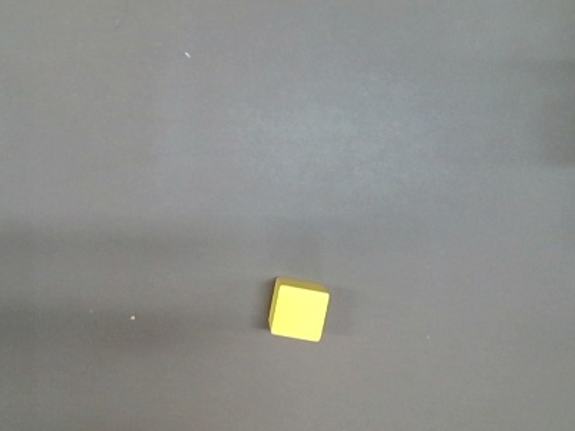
**Question:** Range to the spot at pixel x=306, y=96?
A: 1478mm
B: 2390mm
C: 565mm
D: 914mm
**Answer:** C

**Question:** what is distance of the spot at pixel x=228, y=317 to the camera
A: 198mm
B: 575mm
C: 338mm
D: 116mm
**Answer:** B

**Question:** Guess how far the spot at pixel x=557, y=139 is from the lens.
A: 586mm
B: 1187mm
**Answer:** A

